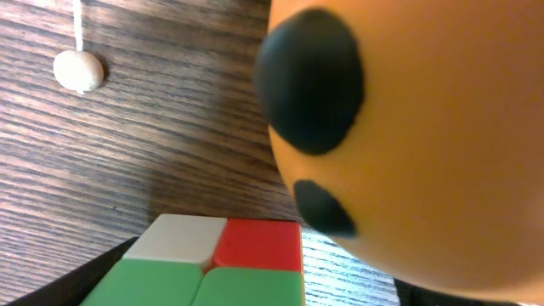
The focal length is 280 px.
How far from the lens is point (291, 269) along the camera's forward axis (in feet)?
0.240

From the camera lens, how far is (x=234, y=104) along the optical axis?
3.33 inches

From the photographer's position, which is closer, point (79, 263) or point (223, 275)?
point (223, 275)

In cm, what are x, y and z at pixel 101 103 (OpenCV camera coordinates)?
(-5.5, -1.6, 8.7)

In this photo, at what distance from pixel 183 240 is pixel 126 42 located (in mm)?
61

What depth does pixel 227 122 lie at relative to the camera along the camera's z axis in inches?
3.40

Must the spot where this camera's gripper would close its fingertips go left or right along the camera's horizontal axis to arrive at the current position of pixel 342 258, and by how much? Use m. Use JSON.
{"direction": "right", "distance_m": 0.026}

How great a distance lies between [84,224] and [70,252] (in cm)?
1.5

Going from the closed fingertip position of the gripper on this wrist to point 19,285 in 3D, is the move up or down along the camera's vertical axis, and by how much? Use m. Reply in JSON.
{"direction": "down", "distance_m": 0.020}

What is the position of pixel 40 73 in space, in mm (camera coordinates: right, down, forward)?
(-73, -25, 86)

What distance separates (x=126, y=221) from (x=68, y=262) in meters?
0.033

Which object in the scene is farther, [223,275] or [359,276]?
[359,276]

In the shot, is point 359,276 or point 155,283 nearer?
point 155,283

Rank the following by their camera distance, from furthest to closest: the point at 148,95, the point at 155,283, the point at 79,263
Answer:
the point at 79,263, the point at 148,95, the point at 155,283

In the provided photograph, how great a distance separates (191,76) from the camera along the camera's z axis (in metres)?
0.083

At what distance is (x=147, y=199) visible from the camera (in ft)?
0.316

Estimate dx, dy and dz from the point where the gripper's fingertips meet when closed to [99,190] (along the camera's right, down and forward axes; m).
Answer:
(-0.061, -0.021, 0.001)

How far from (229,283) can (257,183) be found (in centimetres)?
3.4

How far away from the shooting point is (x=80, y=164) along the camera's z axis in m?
0.094

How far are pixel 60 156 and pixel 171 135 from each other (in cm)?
4.1

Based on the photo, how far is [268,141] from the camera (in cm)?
8.7

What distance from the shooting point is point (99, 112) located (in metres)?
0.088

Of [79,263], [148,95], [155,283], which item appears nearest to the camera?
[155,283]

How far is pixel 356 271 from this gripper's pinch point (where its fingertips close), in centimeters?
3.2

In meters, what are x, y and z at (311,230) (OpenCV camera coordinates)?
(0.013, 0.026, 0.095)

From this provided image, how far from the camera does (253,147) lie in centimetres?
8.8
